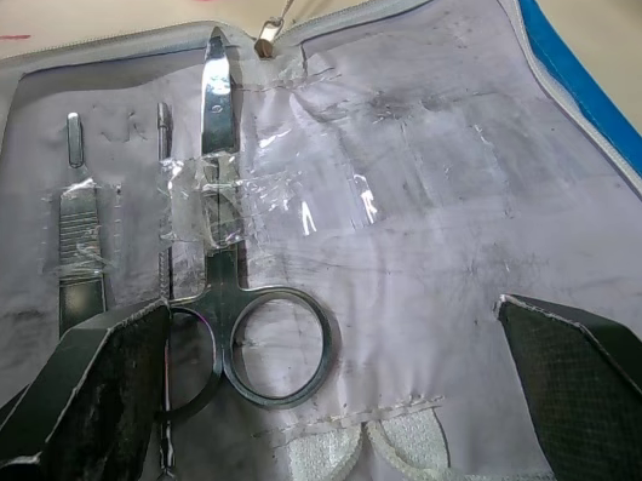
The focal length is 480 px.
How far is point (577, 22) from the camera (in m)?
0.151
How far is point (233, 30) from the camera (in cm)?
16.0
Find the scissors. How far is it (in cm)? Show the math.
Location: (224, 302)
Endpoints: (170, 304), (329, 318)
Apparent size = sqrt((329 - 170)^2 + (318 - 304)^2) = 160 px
Real size: about 3.5 cm
Distance from the camera = focal length * real size / apparent size = 480 * 3.5 / 160 = 10.5 cm
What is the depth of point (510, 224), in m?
0.110
